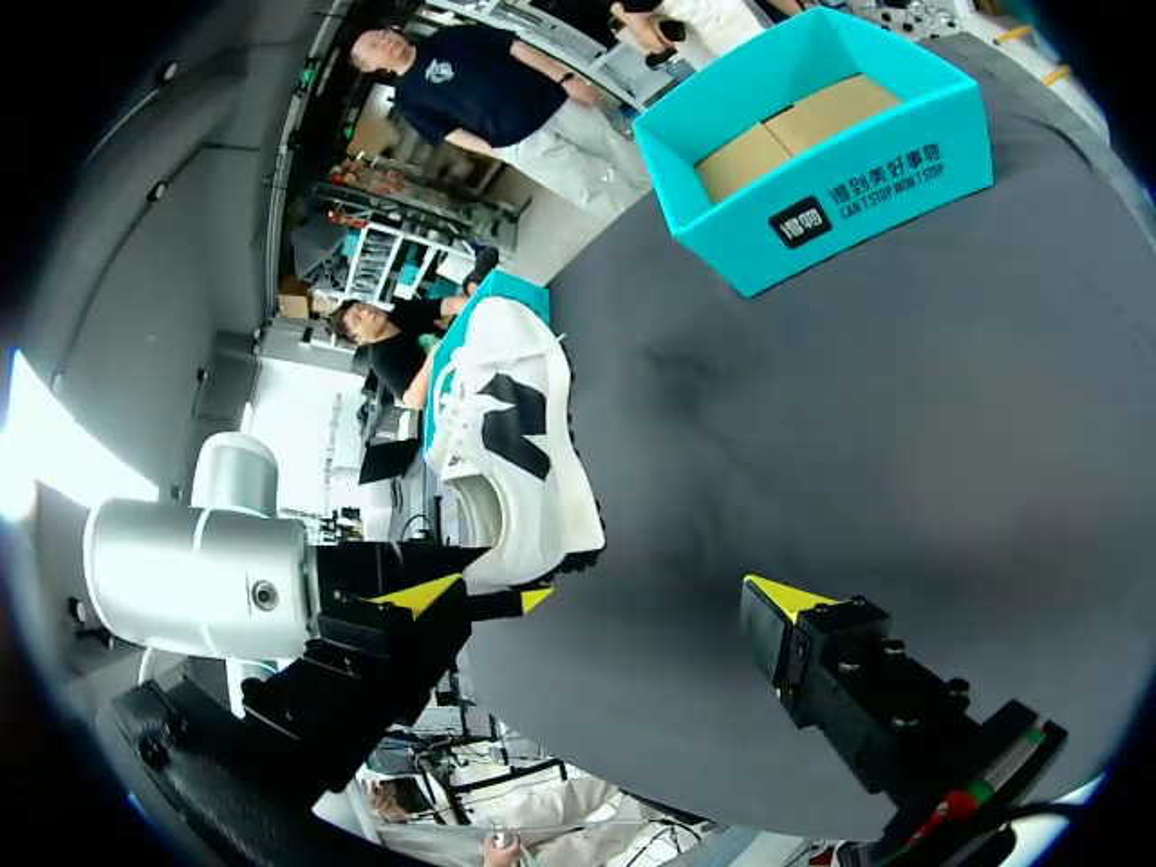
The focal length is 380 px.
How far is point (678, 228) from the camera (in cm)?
31.2
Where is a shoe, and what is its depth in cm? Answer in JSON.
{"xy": [503, 452], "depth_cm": 29.4}
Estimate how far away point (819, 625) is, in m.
0.06
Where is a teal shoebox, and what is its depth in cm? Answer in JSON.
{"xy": [797, 145], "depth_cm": 34.4}
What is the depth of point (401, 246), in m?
2.93
